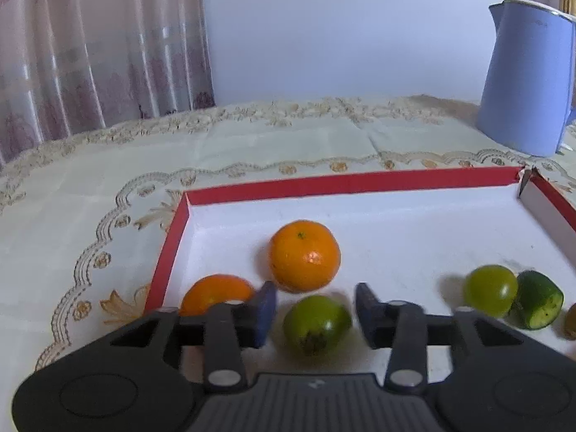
how wide is the green tomato, more than 1 cm?
Yes
How far away from the viewer does the red-walled tray sit? A rough figure will do.
Close to 24 cm.
